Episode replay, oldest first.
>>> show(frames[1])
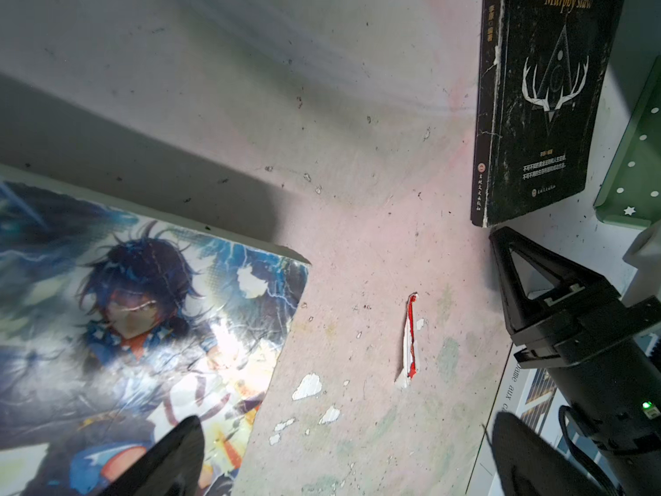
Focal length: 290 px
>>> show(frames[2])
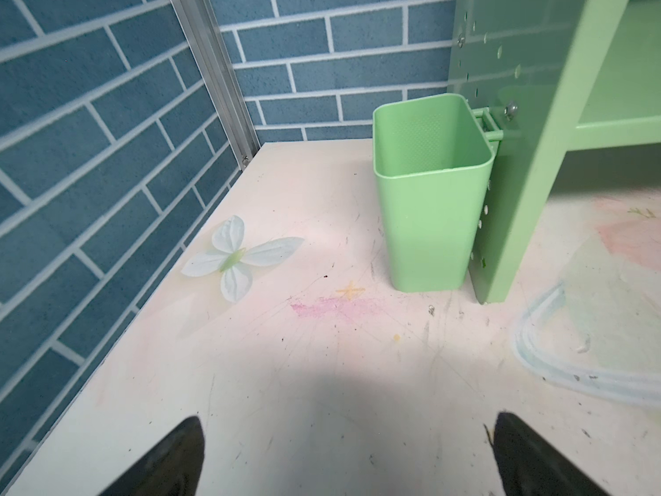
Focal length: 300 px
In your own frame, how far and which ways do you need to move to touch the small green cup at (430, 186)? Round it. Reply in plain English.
5 centimetres to the right, 5 centimetres up and 10 centimetres forward, gripper frame.

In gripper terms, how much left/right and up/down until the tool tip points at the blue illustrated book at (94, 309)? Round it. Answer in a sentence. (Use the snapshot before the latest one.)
Translate 8 centimetres to the left and 3 centimetres up.

